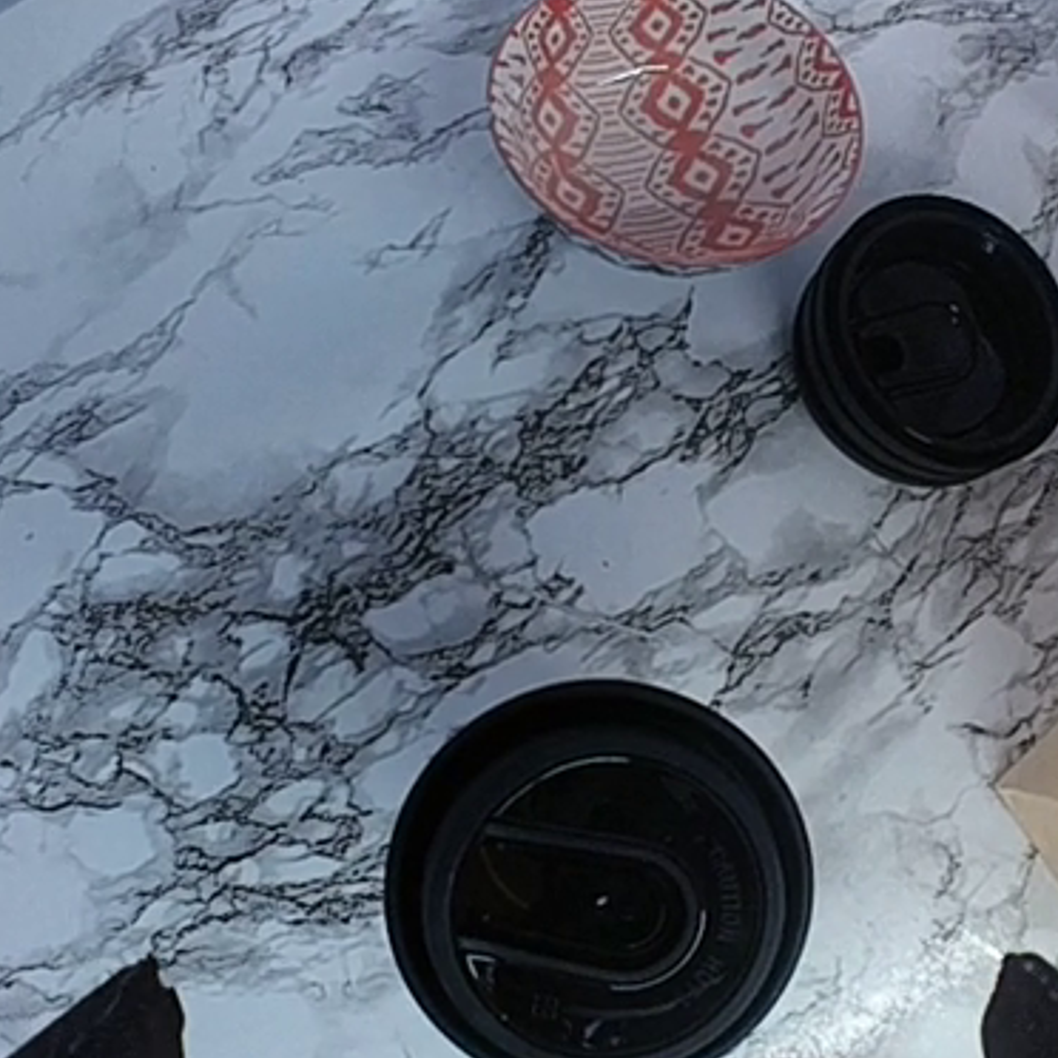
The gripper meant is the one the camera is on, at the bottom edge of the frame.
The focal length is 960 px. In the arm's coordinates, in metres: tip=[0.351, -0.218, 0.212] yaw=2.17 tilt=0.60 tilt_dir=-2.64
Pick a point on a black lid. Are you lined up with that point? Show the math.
Black lid: at (601, 874)
Going straight down, the gripper lands at: (556, 882)
Error right in the picture ≈ 0.009 m
Error up in the picture ≈ 0.001 m
Picture right, in the arm's axes = (cos(yaw), sin(yaw)) = (cos(2.17), sin(2.17)) = (-0.564, 0.826)
Picture up, in the arm's axes = (-sin(yaw), cos(yaw)) = (-0.826, -0.564)
Move = error right * picture right + error up * picture up = 0.009 * (-0.564, 0.826) + 0.001 * (-0.826, -0.564) = (-0.006, 0.007) m
Target = tip + move = (0.351, -0.218) + (-0.006, 0.007) = (0.345, -0.211) m
Length of the move = sqrt((-0.006)^2 + 0.007^2) = 0.009 m
Lined up (within 0.02 m)? 0.009 < 0.02, so yes
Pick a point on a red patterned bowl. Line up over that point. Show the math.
Red patterned bowl: at (678, 120)
Going straight down, the gripper lands at: (556, 882)
Error right in the picture ≈ 0.051 m
Error up in the picture ≈ 0.234 m
Picture right, in the arm's axes = (cos(yaw), sin(yaw)) = (cos(2.17), sin(2.17)) = (-0.564, 0.826)
Picture up, in the arm's axes = (-sin(yaw), cos(yaw)) = (-0.826, -0.564)
Move = error right * picture right + error up * picture up = 0.051 * (-0.564, 0.826) + 0.234 * (-0.826, -0.564) = (-0.222, -0.090) m
Target = tip + move = (0.351, -0.218) + (-0.222, -0.090) = (0.129, -0.308) m
Length of the move = sqrt((-0.222)^2 + (-0.090)^2) = 0.240 m
Lined up before moving (within 0.02 m)? 0.240 >= 0.02, so no
